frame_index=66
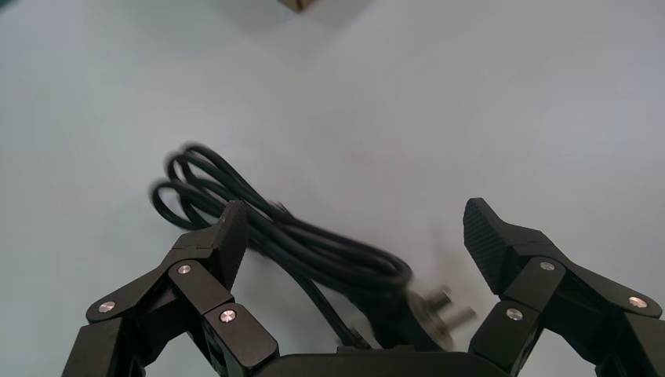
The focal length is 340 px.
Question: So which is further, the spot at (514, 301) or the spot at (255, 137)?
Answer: the spot at (255, 137)

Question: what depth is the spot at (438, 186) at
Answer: 23.3 cm

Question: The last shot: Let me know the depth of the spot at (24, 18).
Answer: 36.4 cm

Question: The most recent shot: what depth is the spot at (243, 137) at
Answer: 26.8 cm

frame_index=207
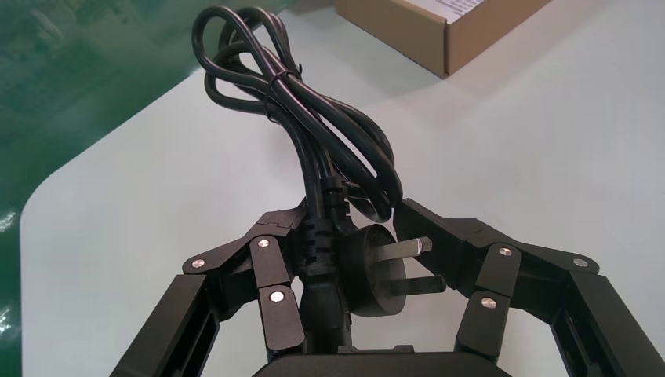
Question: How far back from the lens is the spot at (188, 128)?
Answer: 39.7 cm

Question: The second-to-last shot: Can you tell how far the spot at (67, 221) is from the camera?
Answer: 25.9 cm

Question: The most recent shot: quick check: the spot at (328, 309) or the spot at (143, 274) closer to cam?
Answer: the spot at (328, 309)

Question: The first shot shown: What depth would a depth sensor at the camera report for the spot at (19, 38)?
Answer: 35.3 cm

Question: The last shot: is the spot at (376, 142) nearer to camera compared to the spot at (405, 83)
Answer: yes

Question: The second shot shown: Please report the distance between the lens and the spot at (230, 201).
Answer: 31.6 cm

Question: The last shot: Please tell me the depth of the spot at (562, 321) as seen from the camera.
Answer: 10.1 cm

